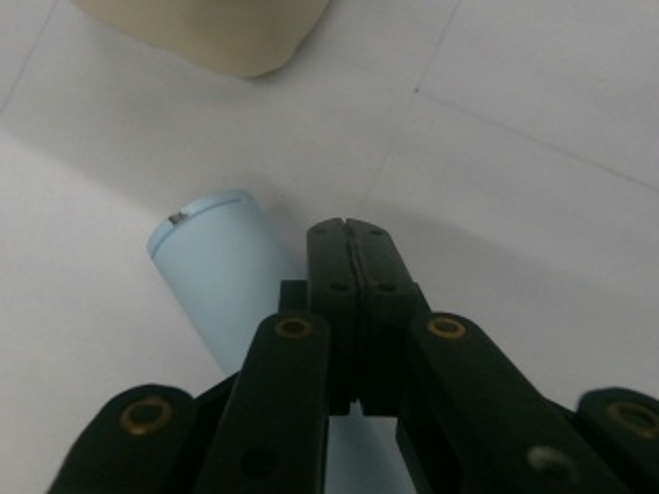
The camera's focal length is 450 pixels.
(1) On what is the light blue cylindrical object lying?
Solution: On the pale, flat surface.
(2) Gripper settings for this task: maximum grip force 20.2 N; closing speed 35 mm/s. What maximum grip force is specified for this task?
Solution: The specified maximum grip force is 20.2 N.
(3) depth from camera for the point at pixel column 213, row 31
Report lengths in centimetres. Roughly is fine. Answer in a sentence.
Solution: The point at pixel column 213, row 31 has a depth from the camera of 10cm.
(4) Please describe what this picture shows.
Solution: A closed black gripper extends over a light blue cylindrical object lying on a pale surface marked with thin lines, with part of a beige object visible at the top.
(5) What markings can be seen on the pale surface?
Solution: The pale surface is marked with thin, straight lines.
